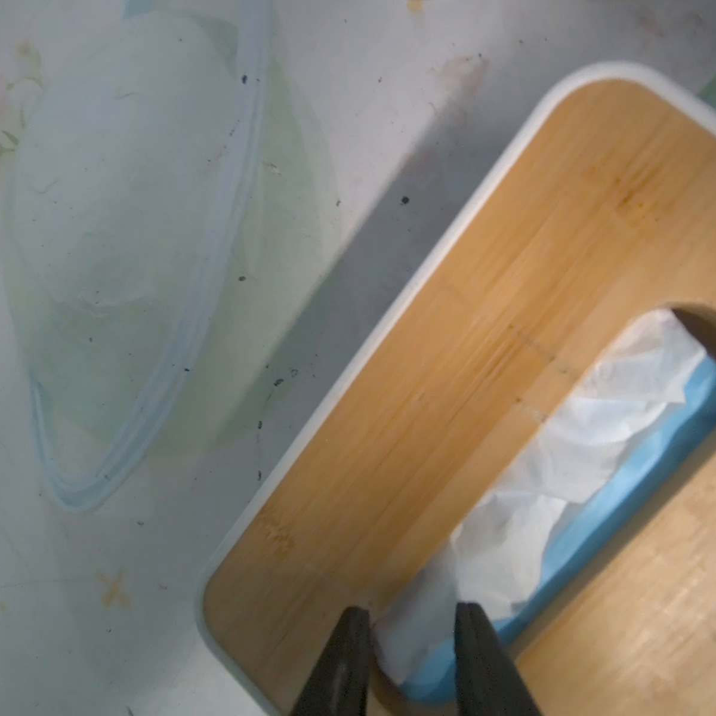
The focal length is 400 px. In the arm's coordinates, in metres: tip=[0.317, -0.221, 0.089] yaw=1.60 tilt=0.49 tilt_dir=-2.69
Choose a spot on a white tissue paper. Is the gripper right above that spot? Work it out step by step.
White tissue paper: at (567, 446)
Spot straight below the gripper: (416, 601)
Gap right in the picture ~ 0.035 m
Gap up in the picture ~ 0.037 m
Picture right, in the arm's axes = (cos(yaw), sin(yaw)) = (cos(1.60), sin(1.60)) = (-0.029, 1.000)
Picture up, in the arm's axes = (-sin(yaw), cos(yaw)) = (-1.000, -0.029)
Move = gap right * picture right + gap up * picture up = 0.035 * (-0.029, 1.000) + 0.037 * (-1.000, -0.029) = (-0.038, 0.034) m
Target = tip + move = (0.317, -0.221) + (-0.038, 0.034) = (0.279, -0.187) m
Length of the move = sqrt((-0.038)**2 + 0.034**2) = 0.051 m
Lined up (within 0.02 m)? 0.051 >= 0.02, so no
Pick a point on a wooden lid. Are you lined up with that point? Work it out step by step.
Wooden lid: at (596, 216)
Spot straight below the gripper: (416, 601)
Gap right in the picture ~ 0.042 m
Gap up in the picture ~ 0.086 m
Picture right, in the arm's axes = (cos(yaw), sin(yaw)) = (cos(1.60), sin(1.60)) = (-0.029, 1.000)
Picture up, in the arm's axes = (-sin(yaw), cos(yaw)) = (-1.000, -0.029)
Move = gap right * picture right + gap up * picture up = 0.042 * (-0.029, 1.000) + 0.086 * (-1.000, -0.029) = (-0.087, 0.040) m
Target = tip + move = (0.317, -0.221) + (-0.087, 0.040) = (0.230, -0.181) m
Length of the move = sqrt((-0.087)**2 + 0.040**2) = 0.096 m
Lined up (within 0.02 m)? 0.096 >= 0.02, so no
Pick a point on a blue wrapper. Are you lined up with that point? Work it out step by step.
Blue wrapper: at (659, 446)
Spot straight below the gripper: (416, 601)
Gap right in the picture ~ 0.055 m
Gap up in the picture ~ 0.037 m
Picture right, in the arm's axes = (cos(yaw), sin(yaw)) = (cos(1.60), sin(1.60)) = (-0.029, 1.000)
Picture up, in the arm's axes = (-sin(yaw), cos(yaw)) = (-1.000, -0.029)
Move = gap right * picture right + gap up * picture up = 0.055 * (-0.029, 1.000) + 0.037 * (-1.000, -0.029) = (-0.039, 0.054) m
Target = tip + move = (0.317, -0.221) + (-0.039, 0.054) = (0.278, -0.167) m
Length of the move = sqrt((-0.039)**2 + 0.054**2) = 0.067 m
Lined up (within 0.02 m)? 0.067 >= 0.02, so no
